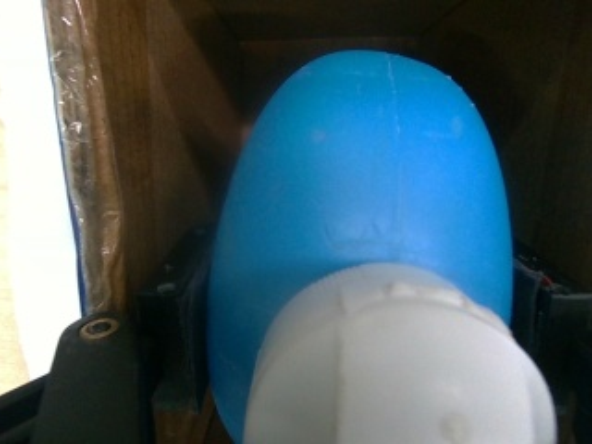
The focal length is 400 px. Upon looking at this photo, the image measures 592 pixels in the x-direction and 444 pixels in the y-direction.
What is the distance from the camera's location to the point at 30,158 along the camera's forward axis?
234 mm

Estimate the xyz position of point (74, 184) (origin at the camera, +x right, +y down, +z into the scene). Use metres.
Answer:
(-0.036, -0.006, 0.065)

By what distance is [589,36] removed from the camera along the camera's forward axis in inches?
3.19

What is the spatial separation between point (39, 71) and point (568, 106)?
0.25 m

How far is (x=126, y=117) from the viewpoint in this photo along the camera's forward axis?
7.4 cm

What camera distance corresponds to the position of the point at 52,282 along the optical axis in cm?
25.0

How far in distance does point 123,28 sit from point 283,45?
156 millimetres

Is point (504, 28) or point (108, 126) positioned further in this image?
point (504, 28)

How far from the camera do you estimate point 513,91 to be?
112mm

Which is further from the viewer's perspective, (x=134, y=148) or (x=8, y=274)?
(x=8, y=274)

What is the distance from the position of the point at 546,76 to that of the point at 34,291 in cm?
28.5

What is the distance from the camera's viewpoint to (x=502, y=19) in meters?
0.12

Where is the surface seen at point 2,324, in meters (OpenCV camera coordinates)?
(-0.195, 0.068, 0.269)

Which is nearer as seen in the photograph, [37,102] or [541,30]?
[541,30]

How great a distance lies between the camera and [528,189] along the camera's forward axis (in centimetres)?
10.1

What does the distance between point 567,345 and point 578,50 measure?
0.06 metres

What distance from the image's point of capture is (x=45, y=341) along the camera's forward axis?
25.9 cm
